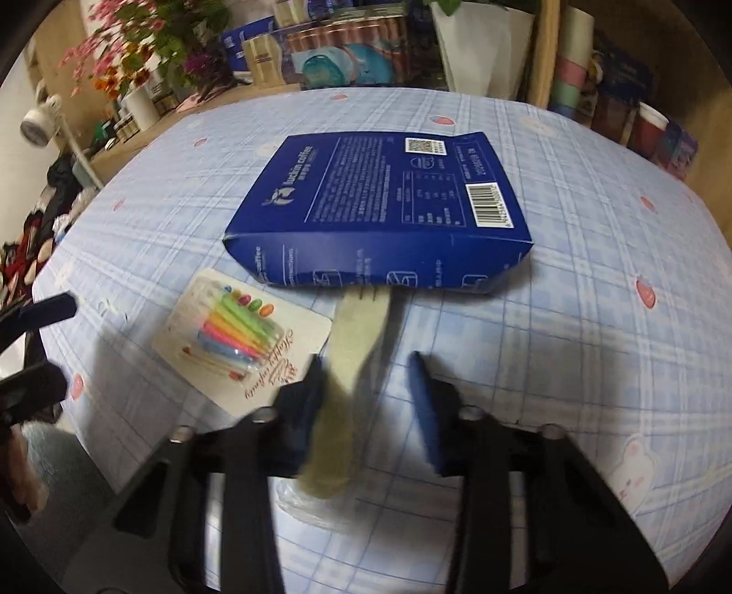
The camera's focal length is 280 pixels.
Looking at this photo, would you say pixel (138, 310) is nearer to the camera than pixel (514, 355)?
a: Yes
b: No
b: No
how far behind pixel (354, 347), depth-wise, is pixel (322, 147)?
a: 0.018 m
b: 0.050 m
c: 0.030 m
b: 0.050 m
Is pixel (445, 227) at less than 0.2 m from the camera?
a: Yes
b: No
a: Yes
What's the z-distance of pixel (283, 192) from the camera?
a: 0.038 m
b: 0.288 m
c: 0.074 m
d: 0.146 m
d: 0.146 m
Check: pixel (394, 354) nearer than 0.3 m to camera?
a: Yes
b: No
a: Yes
